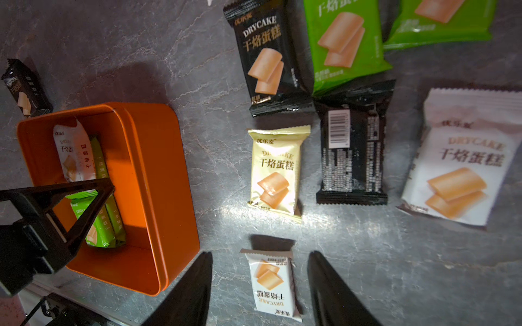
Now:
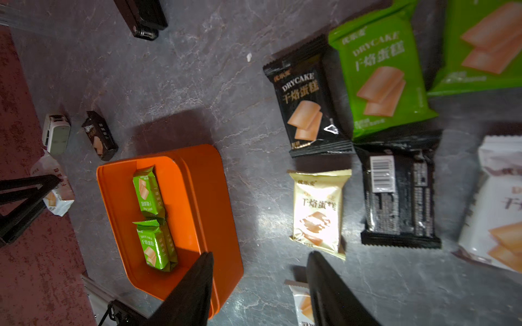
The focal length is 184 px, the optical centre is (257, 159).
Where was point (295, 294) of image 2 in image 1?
[251, 263]
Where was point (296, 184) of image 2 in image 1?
[255, 143]
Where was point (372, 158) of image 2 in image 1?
[330, 112]
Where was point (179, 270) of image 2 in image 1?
[128, 250]
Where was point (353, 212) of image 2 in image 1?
[310, 174]
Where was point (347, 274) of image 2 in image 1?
[303, 238]
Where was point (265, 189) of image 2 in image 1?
[224, 153]
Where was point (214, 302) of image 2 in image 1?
[162, 278]
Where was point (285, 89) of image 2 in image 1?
[246, 34]
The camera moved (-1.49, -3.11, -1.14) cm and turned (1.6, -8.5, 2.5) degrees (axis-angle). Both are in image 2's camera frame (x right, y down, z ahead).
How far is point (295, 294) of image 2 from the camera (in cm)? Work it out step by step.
Match in image 1: (251, 263)
Lens distortion: small, but non-square pixels can throw off triangulation
Depth by eye: about 20.0 cm
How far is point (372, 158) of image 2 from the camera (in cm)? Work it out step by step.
Match in image 1: (330, 112)
Lens distortion: small
Corrected for the turn = (330, 112) rotated by (-1.6, 8.5, -2.5) degrees = (361, 110)
Shift in y = 110 - 158 = -48 px
Pixels from centre = 110 - 159 = -49 px
Depth = (focal length * move down - pixels from centre * move ahead) / shift = (184 * (-3.11) - (-49) * (-1.14)) / (-48) = (-572.24 - 55.86) / (-48) = -628.1 / (-48) = 13.1 cm
